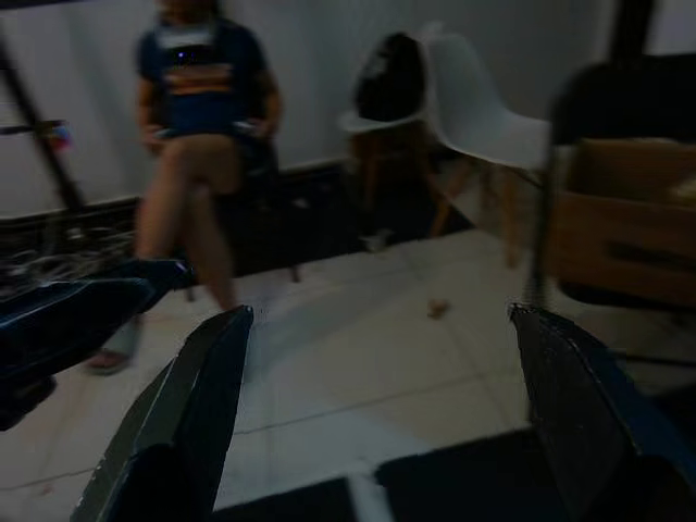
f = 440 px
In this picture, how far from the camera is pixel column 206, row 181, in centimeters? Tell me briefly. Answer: The z-distance from the camera to pixel column 206, row 181 is 114.7 cm.
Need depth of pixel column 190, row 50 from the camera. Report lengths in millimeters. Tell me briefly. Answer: Seen from the camera, pixel column 190, row 50 lies at a depth of 1321 mm.
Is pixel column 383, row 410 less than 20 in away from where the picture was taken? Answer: No
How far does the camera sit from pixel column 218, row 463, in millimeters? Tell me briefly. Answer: Looking through the camera, pixel column 218, row 463 is about 84 mm away.
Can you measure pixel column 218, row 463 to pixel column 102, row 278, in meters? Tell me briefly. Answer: distance from pixel column 218, row 463 to pixel column 102, row 278 is roughly 0.139 m
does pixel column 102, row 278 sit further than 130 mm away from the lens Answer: Yes
